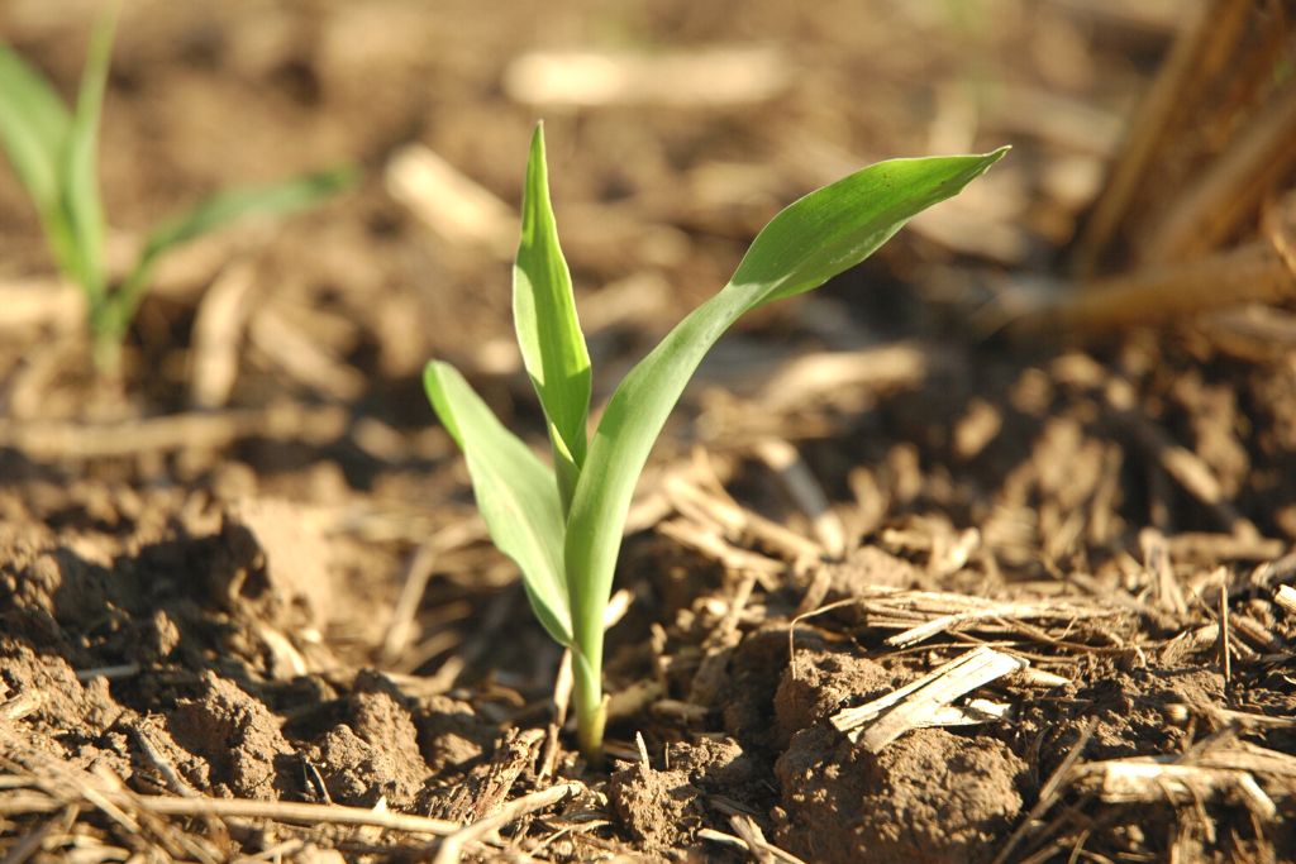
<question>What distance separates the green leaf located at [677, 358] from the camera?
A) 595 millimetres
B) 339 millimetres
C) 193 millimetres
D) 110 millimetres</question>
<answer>C</answer>
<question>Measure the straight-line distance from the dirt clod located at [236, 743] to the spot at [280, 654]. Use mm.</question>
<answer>23 millimetres</answer>
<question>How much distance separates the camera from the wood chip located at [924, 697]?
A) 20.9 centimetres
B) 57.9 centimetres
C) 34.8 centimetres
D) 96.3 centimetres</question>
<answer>A</answer>
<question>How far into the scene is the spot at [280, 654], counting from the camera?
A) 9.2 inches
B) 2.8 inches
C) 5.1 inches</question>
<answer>A</answer>
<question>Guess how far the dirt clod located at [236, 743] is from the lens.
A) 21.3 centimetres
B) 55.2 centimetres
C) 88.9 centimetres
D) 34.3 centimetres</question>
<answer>A</answer>
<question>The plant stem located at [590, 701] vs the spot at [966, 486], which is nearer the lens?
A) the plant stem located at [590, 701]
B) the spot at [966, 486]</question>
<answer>A</answer>
